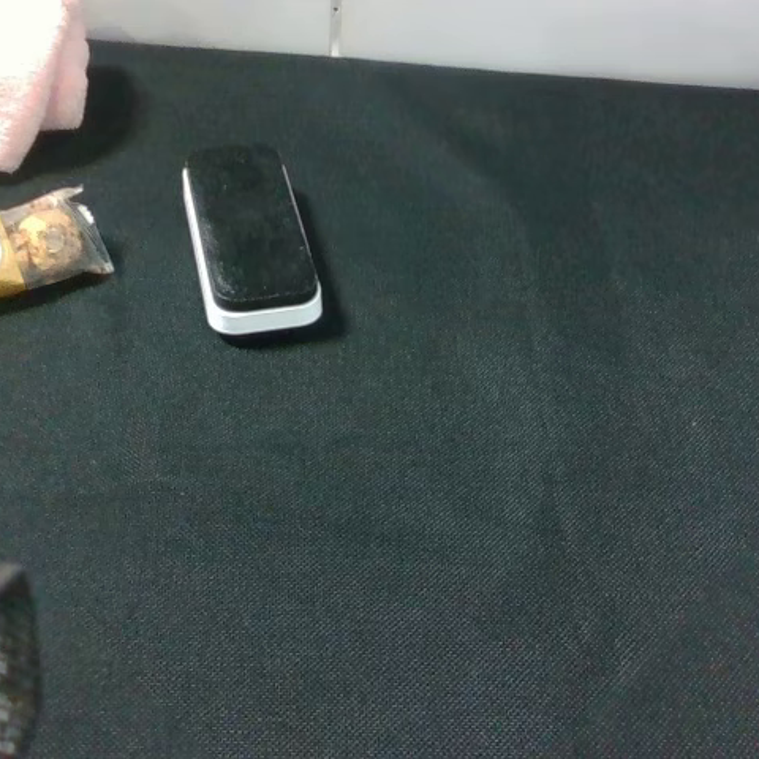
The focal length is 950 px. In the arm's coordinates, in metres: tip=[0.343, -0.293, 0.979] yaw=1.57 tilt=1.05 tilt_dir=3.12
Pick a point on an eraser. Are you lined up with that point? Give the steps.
Eraser: pixel (250, 237)
Going straight down, the gripper lands: below the picture
Offset right in the picture ≈ -0.059 m
Offset up in the picture ≈ 0.320 m
Picture right, in the arm's axes = (cos(yaw), sin(yaw)) = (cos(1.57), sin(1.57)) = (0.001, 1.000)
Picture up, in the arm's axes = (-sin(yaw), cos(yaw)) = (-1.000, 0.001)
Move = offset right * picture right + offset up * picture up = -0.059 * (0.001, 1.000) + 0.320 * (-1.000, 0.001) = (-0.320, -0.059) m
Goal = tip + move = (0.343, -0.293) + (-0.320, -0.059) = (0.023, -0.352) m
Length of the move = sqrt((-0.320)^2 + (-0.059)^2) = 0.325 m
Lined up (within 0.02 m)? 0.325 >= 0.02, so no
